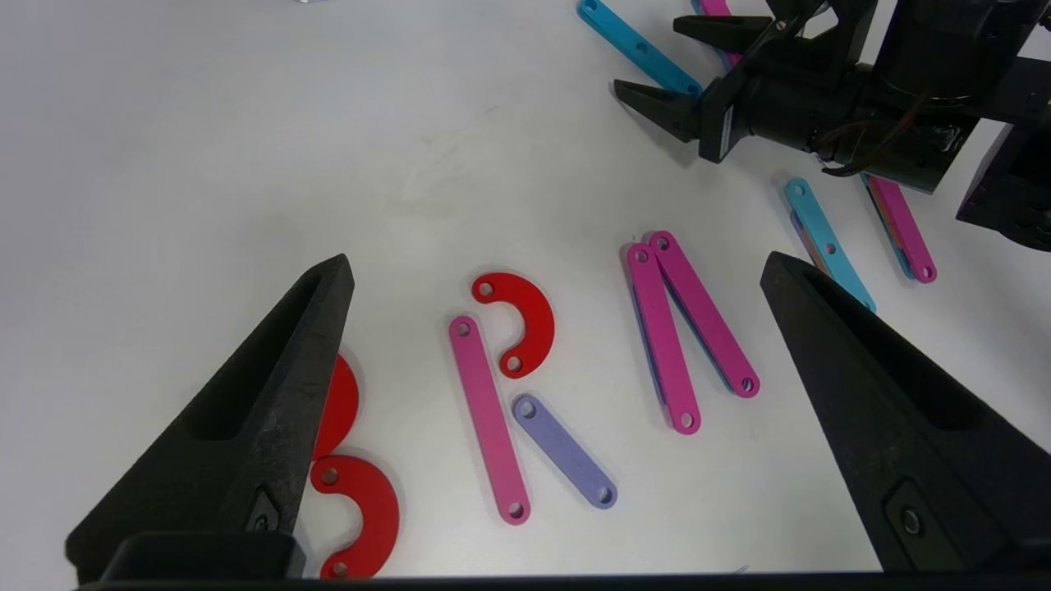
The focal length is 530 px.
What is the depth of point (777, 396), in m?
0.375
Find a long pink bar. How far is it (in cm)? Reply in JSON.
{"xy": [702, 313], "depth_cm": 36.2}
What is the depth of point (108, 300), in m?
0.292
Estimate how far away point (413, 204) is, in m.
0.343
